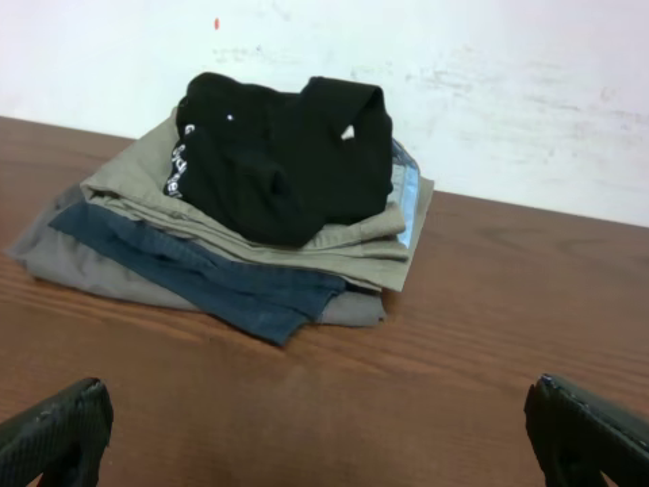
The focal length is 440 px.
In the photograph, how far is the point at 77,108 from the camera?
23.66 inches

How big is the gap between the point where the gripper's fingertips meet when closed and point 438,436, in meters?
0.219

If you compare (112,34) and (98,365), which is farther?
(112,34)

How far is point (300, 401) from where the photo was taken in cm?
28.7

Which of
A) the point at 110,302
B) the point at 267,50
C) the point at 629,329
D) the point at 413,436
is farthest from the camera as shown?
the point at 267,50

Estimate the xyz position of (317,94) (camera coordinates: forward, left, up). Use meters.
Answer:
(0.437, 0.008, 0.148)

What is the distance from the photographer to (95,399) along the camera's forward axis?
0.088 metres

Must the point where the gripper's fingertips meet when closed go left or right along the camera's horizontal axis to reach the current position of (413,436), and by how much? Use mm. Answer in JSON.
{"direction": "right", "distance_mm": 58}

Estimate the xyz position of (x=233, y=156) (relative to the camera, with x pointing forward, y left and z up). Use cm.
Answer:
(36.2, 7.5, 7.2)

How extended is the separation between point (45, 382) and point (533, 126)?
1.869ft

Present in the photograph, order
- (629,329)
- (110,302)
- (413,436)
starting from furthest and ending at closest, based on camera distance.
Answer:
(629,329) > (110,302) > (413,436)

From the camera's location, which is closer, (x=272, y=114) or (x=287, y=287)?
(x=287, y=287)

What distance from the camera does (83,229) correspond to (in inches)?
13.95

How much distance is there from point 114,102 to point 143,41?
0.317 ft

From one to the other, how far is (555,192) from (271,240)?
0.435 meters

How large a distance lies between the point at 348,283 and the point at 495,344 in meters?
0.133

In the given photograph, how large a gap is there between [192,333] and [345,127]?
0.227 metres

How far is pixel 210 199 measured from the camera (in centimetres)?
35.6

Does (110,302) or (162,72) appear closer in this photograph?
(110,302)

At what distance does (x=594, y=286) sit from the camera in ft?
1.517

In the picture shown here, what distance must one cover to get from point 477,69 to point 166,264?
419mm

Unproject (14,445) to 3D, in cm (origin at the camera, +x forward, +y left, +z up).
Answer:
(6.5, 4.7, -3.1)

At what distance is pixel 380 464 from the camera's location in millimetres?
258

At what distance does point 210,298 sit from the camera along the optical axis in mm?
332

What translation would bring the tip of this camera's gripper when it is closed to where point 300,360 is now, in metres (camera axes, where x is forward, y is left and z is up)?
(0.223, 0.015, -0.051)

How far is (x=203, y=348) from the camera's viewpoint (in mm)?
313

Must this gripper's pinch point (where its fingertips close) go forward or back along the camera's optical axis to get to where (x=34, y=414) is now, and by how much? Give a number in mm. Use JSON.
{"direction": "back", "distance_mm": 22}
